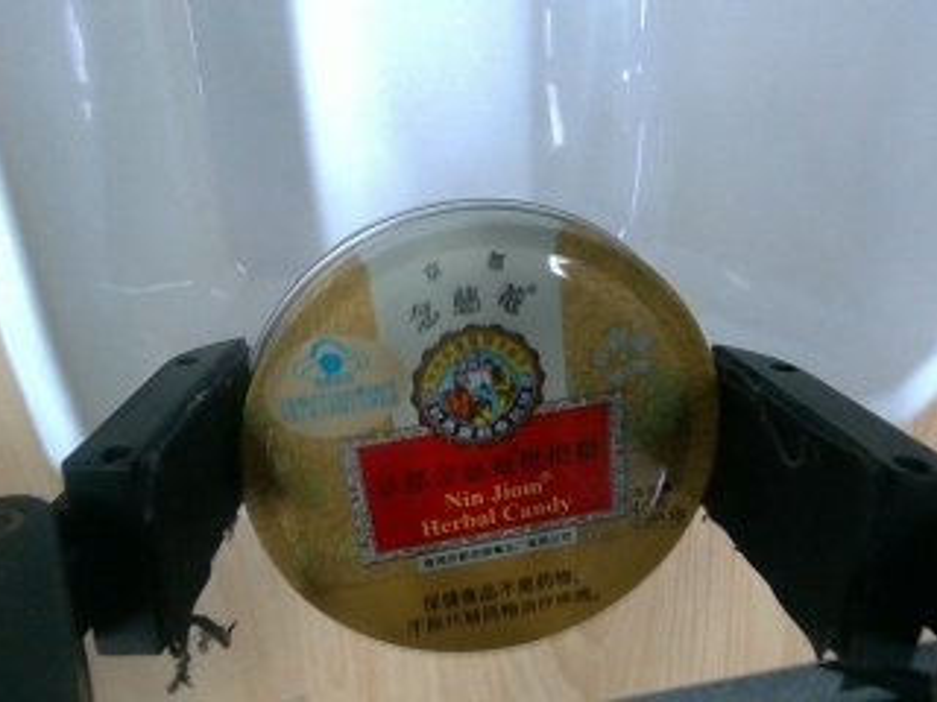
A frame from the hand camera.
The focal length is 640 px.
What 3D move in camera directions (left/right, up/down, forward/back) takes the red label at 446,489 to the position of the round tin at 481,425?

0.2 in right / 0.4 in up / 0.1 in back.

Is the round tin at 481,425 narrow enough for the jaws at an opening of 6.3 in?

Yes.

